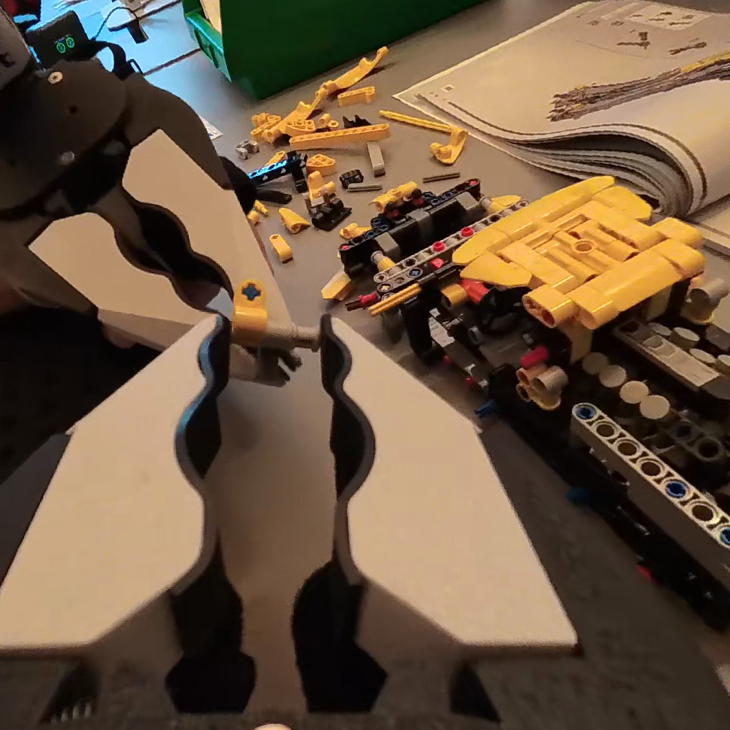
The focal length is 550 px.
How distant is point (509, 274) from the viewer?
0.199m

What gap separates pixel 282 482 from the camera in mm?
234

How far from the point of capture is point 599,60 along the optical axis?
434 mm

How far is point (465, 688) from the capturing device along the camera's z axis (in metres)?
0.065

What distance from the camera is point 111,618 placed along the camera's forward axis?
0.198 feet

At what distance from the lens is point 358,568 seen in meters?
0.071

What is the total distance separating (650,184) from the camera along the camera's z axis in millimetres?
298

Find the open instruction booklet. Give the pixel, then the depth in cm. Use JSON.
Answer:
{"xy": [659, 91], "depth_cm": 33.6}

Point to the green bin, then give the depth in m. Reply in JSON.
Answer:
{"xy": [337, 6], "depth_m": 0.507}
